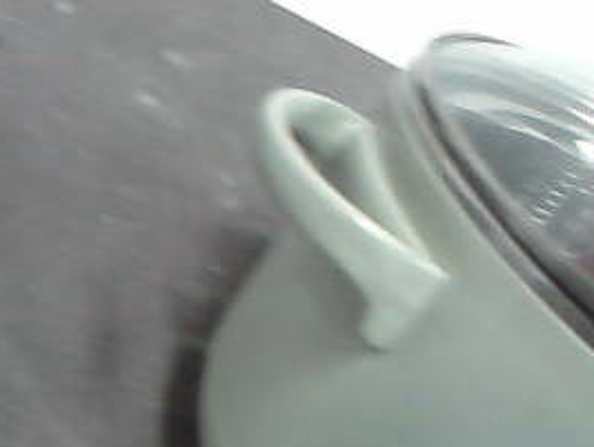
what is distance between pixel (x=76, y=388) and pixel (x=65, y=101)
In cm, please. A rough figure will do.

approx. 19 centimetres

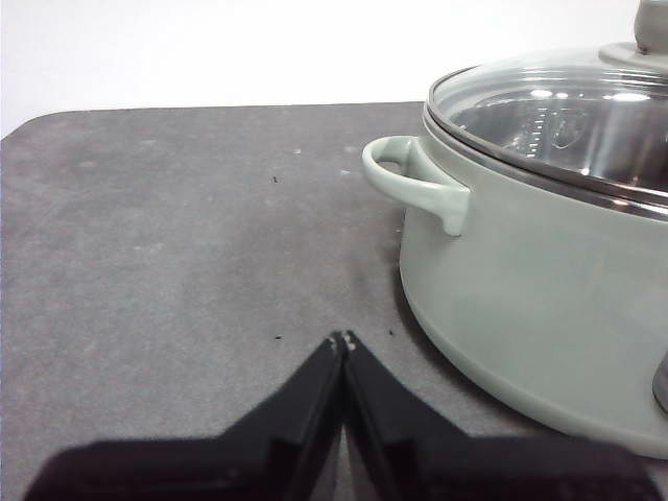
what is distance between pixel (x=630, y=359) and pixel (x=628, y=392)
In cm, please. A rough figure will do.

approx. 2 centimetres

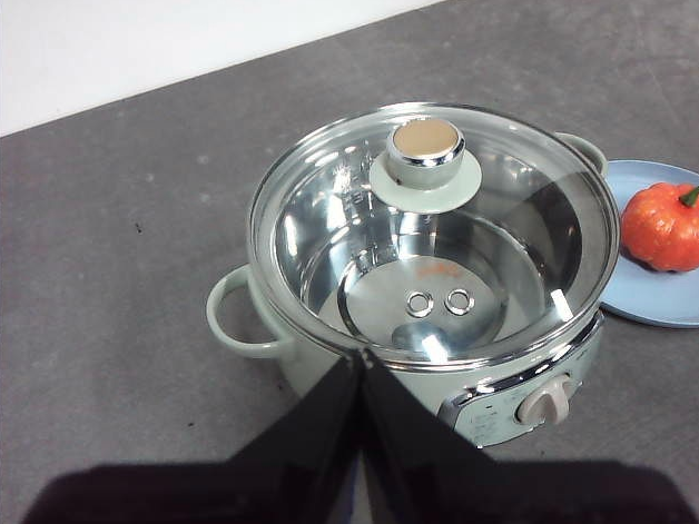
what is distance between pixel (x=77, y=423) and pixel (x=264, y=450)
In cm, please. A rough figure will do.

approx. 40 centimetres

